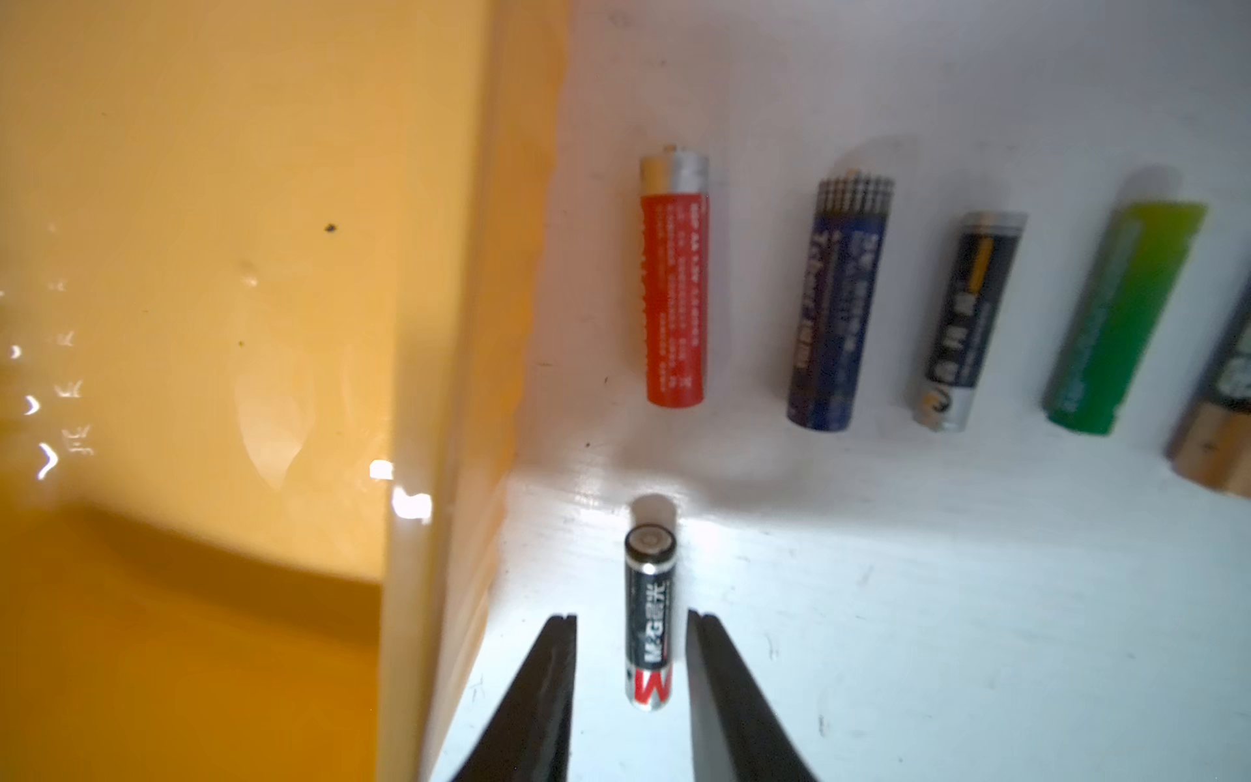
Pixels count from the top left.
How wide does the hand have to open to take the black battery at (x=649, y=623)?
1.2 cm
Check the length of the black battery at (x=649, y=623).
4.7 cm
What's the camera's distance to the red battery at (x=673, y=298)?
8.8 cm
